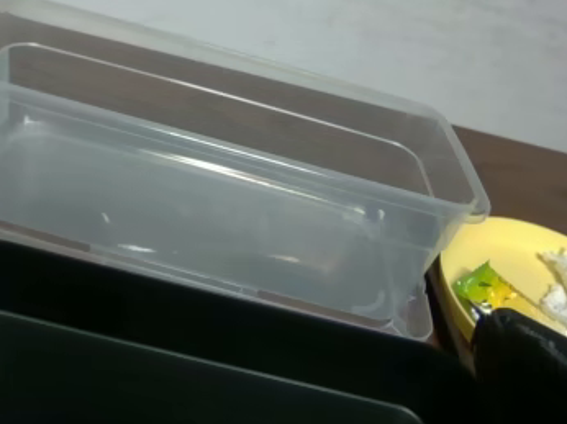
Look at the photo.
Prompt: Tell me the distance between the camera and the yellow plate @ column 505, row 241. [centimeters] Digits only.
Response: 41.6

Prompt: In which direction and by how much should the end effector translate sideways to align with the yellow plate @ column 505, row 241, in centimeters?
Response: right by 21.9

